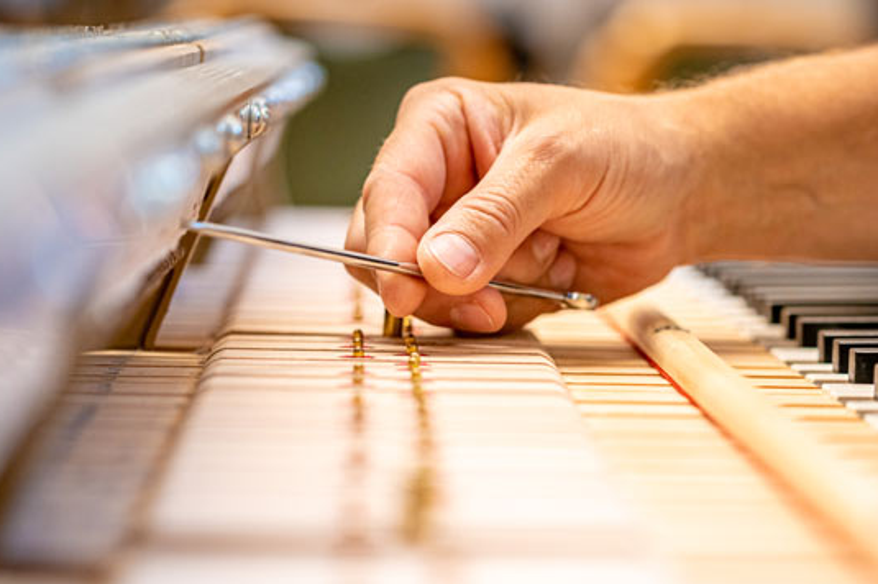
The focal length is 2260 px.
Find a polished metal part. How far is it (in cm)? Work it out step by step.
Pixel: (374, 261)
Edge pixels: (187, 228), (598, 304)
Apparent size = √((598 − 187)² + (304 − 228)²) = 418 px
Actual size ≈ 13.8 cm
Depth = focal length × actual size ÷ apparent size = 2260 × 13.8 ÷ 418 = 74.6 cm
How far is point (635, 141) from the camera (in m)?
0.81
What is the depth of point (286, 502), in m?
0.58
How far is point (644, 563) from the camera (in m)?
0.56
